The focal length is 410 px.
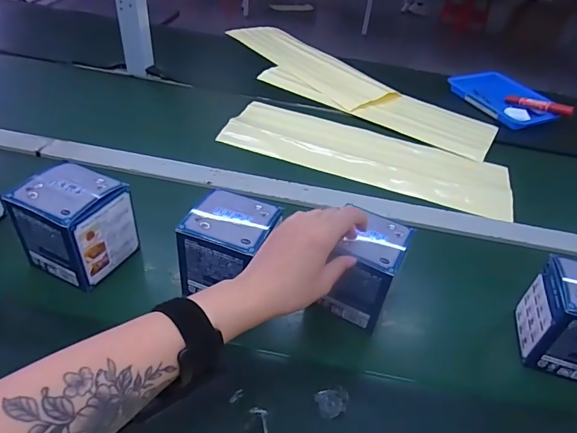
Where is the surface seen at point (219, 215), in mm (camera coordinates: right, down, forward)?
(-69, -1, 412)

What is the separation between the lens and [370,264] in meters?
0.38

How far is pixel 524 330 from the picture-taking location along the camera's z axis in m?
0.43

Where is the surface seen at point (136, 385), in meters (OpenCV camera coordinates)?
(-0.089, 0.099, 0.246)

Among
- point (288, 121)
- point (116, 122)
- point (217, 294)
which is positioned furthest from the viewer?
point (116, 122)

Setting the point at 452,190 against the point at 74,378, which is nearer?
the point at 74,378

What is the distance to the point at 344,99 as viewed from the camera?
2.717 feet

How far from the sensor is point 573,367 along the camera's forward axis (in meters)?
0.40

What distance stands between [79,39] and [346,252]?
1053mm

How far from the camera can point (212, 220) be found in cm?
40.6

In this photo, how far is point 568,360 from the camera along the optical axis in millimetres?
391

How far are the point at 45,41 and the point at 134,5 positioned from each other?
457 millimetres

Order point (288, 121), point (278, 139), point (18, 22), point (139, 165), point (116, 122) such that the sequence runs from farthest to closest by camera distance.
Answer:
point (18, 22), point (116, 122), point (288, 121), point (278, 139), point (139, 165)

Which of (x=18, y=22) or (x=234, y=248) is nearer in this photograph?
(x=234, y=248)

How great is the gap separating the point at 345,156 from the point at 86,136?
1.925 ft

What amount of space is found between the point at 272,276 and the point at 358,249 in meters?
0.11

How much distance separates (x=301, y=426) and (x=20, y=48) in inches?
45.74

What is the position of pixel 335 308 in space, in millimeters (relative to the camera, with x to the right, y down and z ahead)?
(51, 99, 439)

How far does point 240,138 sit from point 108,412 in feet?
1.73

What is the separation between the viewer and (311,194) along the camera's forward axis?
606 millimetres

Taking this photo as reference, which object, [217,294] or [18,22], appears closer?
[217,294]

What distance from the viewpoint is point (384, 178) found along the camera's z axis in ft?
2.11

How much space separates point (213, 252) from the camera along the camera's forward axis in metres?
0.40
